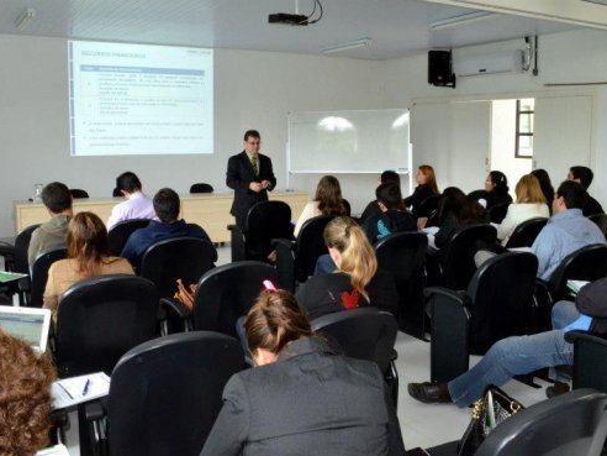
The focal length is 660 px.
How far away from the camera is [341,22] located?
7.90 meters

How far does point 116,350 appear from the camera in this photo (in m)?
3.13

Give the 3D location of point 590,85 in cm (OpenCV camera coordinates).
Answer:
(370, -183, 867)

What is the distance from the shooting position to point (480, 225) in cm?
468

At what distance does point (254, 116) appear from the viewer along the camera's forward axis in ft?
35.0

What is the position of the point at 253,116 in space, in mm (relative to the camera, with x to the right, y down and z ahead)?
(-806, -1788, 10644)

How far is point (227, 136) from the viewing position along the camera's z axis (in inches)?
410

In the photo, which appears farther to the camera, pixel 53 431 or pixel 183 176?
pixel 183 176

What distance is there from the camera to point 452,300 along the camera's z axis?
3.68 m

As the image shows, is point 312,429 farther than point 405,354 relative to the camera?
No

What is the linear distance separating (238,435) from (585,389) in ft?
2.90

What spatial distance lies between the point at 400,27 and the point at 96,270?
6.10 meters

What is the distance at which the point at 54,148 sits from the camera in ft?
29.4

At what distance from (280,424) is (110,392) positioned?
84cm

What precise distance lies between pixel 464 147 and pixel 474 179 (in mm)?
531

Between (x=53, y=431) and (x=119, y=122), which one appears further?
(x=119, y=122)

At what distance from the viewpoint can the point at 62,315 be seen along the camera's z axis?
9.52ft

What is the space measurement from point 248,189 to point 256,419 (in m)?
5.63

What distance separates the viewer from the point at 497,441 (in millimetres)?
1545

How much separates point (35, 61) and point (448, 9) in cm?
534

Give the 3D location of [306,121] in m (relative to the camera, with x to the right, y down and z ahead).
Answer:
(0.05, -1.72, 10.75)

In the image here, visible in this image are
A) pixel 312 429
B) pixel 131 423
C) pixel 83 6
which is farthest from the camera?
pixel 83 6

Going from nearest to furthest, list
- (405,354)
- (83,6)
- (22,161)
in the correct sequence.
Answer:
(405,354), (83,6), (22,161)
